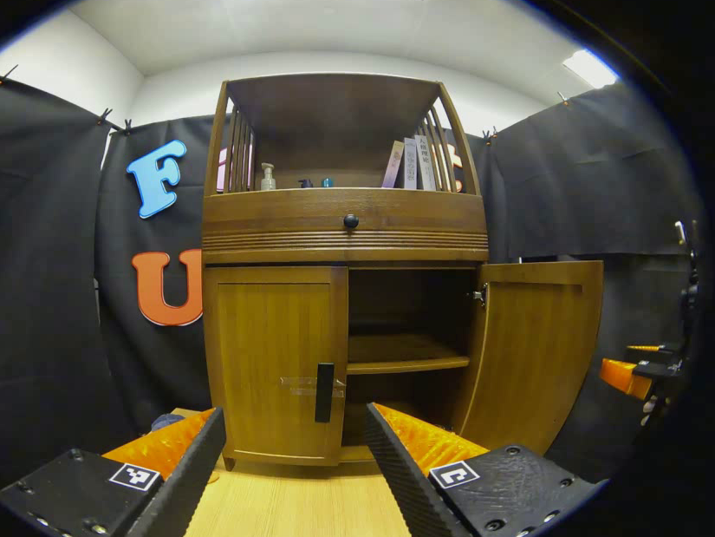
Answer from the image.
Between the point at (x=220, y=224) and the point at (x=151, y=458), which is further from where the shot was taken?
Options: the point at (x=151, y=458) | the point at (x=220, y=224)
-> the point at (x=220, y=224)
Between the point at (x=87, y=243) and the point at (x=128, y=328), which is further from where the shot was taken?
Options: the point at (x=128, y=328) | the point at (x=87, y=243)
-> the point at (x=128, y=328)
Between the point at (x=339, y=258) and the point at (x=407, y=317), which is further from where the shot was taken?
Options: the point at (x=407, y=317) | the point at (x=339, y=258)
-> the point at (x=407, y=317)
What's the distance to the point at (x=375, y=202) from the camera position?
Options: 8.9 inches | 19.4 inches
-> 19.4 inches
